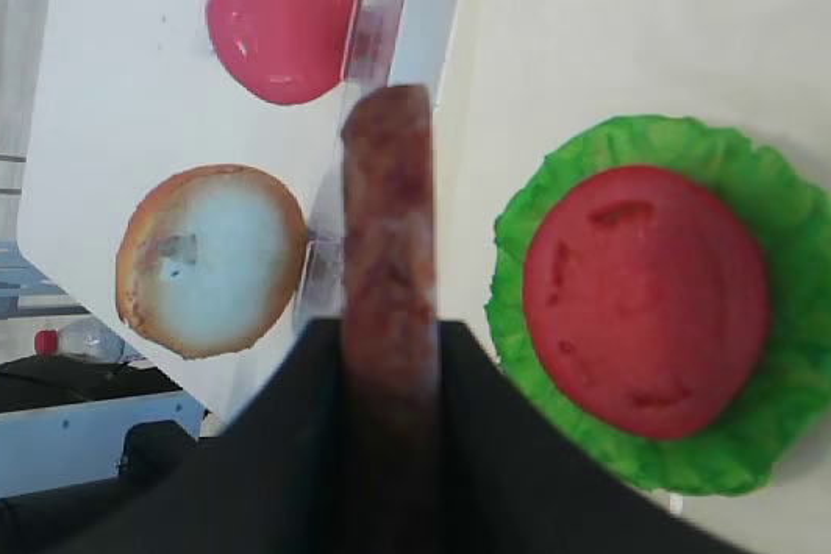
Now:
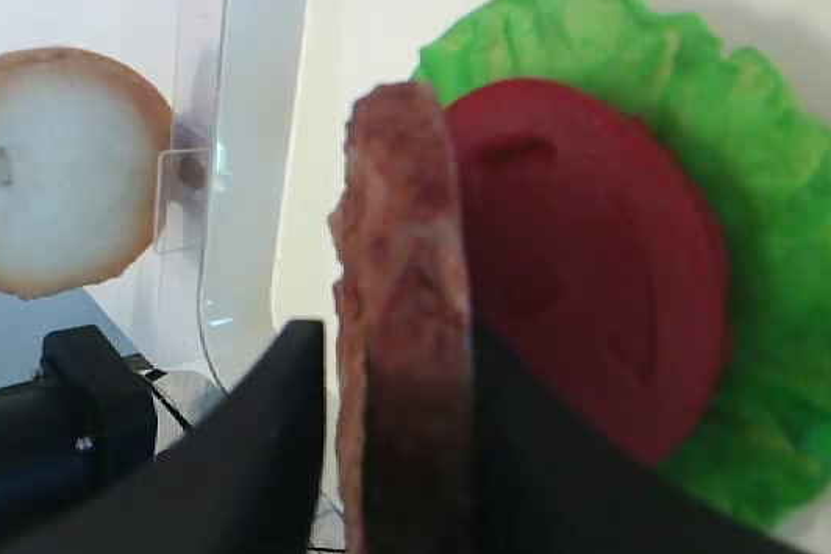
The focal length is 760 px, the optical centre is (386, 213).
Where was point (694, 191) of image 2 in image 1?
[742, 225]
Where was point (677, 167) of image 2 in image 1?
[730, 212]
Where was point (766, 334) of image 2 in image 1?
[791, 309]
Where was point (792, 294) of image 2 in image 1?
[804, 282]
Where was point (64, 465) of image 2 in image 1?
hidden
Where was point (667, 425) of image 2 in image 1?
[736, 368]
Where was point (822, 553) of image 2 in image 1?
out of view
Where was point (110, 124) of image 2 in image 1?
[264, 222]
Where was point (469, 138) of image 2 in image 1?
[588, 205]
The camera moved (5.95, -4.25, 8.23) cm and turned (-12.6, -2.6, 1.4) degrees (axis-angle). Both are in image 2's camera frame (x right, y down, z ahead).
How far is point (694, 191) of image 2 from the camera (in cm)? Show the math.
In image 1: (742, 225)
Lens distortion: small
Corrected for the turn = (742, 225) rotated by (12.6, 2.6, -1.4) degrees = (792, 44)
Shift in y = 44 - 191 = -147 px
Pixels from centre = 44 - 213 = -169 px
Depth = (focal length * move down - pixels from centre * move ahead) / shift = (760 * (-4.25) - (-169) * 8.23) / (-147) = (-3230 - (-1390.87)) / (-147) = -1839.13 / (-147) = 12.5 cm
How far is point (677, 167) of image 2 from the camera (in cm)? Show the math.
In image 1: (730, 212)
Lens distortion: small
Corrected for the turn = (730, 212) rotated by (12.6, 2.6, -1.4) degrees = (780, 31)
Shift in y = 31 - 167 = -136 px
Pixels from centre = 31 - 213 = -182 px
Depth = (focal length * move down - pixels from centre * move ahead) / shift = (760 * (-4.25) - (-182) * 8.23) / (-136) = (-3230 - (-1497.86)) / (-136) = -1732.14 / (-136) = 12.7 cm
